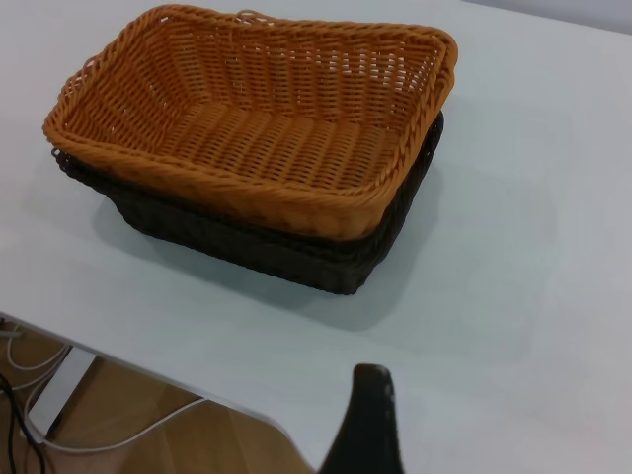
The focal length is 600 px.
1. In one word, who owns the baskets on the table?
Unknown
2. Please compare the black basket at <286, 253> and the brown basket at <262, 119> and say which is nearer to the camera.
Of the brown basket at <262, 119> and the black basket at <286, 253>, the one nearer the lens is the black basket.
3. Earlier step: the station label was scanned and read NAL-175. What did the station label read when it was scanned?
NAL-175
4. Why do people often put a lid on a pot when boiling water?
A lid traps heat and steam, so the water boils faster.
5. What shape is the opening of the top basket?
It is roughly rectangular with rounded corners.
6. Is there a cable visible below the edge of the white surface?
Yes, there is.
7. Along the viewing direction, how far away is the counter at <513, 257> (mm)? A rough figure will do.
From the lens, the counter at <513, 257> is about 535 millimeters away.
